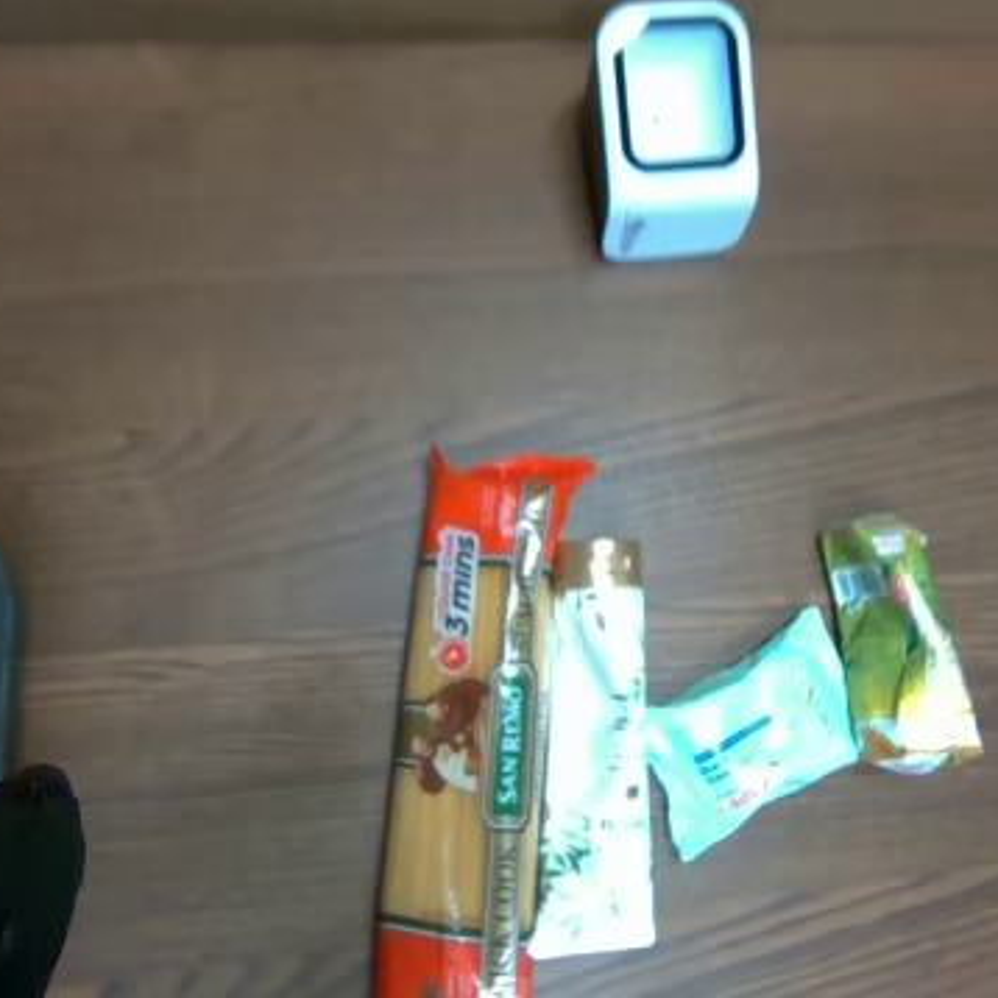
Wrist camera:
Q: If this image were rotated a full 360 degrees, on which side of the spaghetti packet at (466, 787) would the teal pouch be, left or right?
a) right
b) left
A: a
Q: From the camera's view, which of left or right makes the statement 'the teal pouch lies to the ___ of the green tea packet at (907, 678)' true?
a) right
b) left
A: b
Q: Which way, left or right, would the spaghetti packet at (466, 787) travel in the picture if someone kicked it straight away from the green tea packet at (907, 678)?
a) right
b) left
A: b
